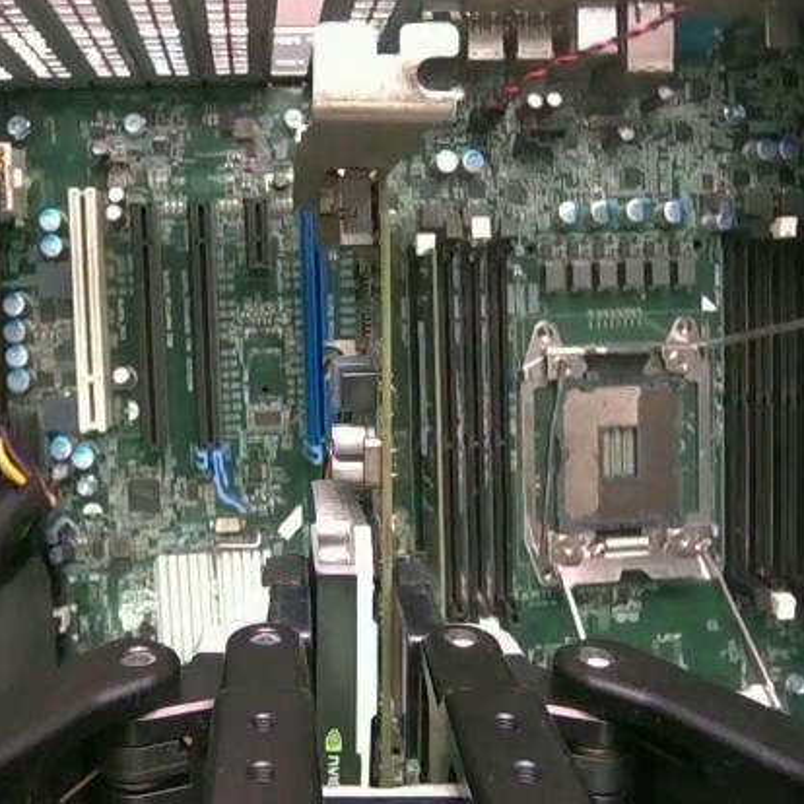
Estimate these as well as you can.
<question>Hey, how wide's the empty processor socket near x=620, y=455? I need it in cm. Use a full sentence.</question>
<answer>The physical width of the empty processor socket near x=620, y=455 comes out to 7.6 centimetres.</answer>
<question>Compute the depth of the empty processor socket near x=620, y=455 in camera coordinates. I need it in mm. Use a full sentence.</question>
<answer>Seen from the camera, the empty processor socket near x=620, y=455 lies at a depth of 296 millimetres.</answer>
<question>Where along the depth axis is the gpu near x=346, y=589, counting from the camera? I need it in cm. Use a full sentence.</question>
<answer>The camera is separated from the gpu near x=346, y=589 by 13.3 centimetres.</answer>
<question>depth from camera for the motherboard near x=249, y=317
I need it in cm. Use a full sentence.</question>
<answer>From the lens, the motherboard near x=249, y=317 is about 28.5 centimetres away.</answer>
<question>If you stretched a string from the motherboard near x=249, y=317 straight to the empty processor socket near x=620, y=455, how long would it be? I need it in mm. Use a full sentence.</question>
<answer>From the motherboard near x=249, y=317 to the empty processor socket near x=620, y=455 it is 153 millimetres.</answer>
